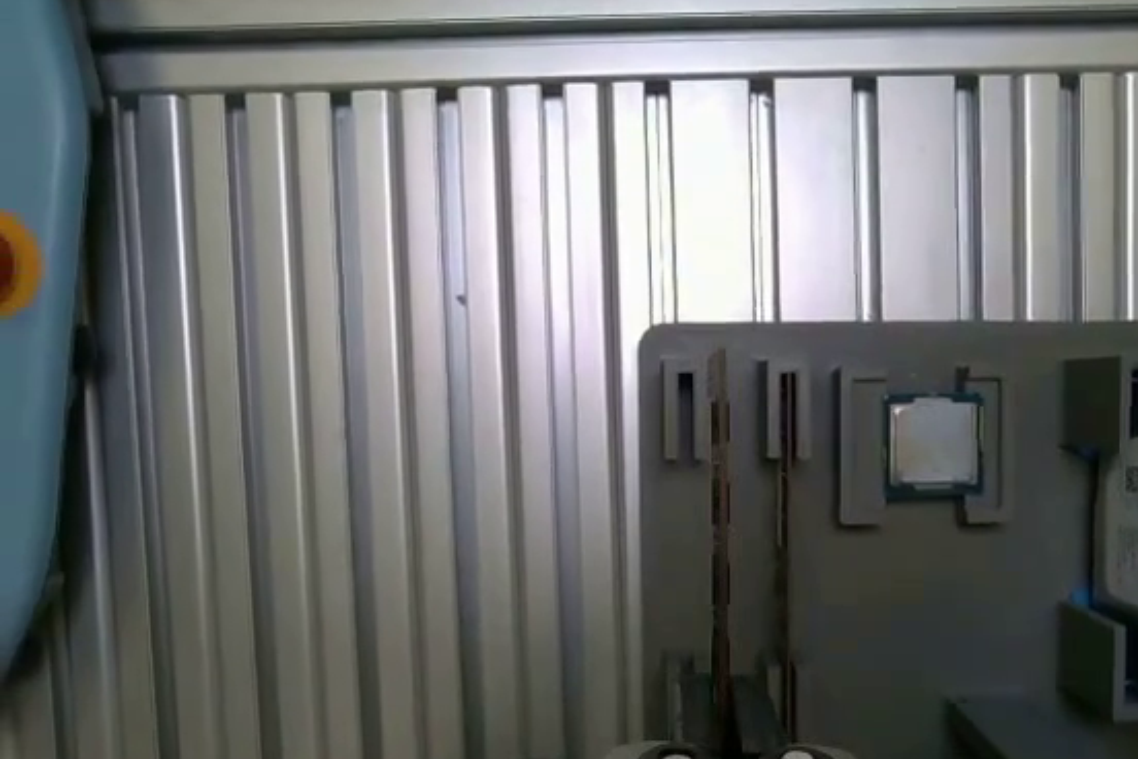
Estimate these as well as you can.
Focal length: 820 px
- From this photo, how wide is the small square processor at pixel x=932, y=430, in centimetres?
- 3.4 centimetres
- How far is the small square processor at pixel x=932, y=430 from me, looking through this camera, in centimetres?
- 29.4 centimetres
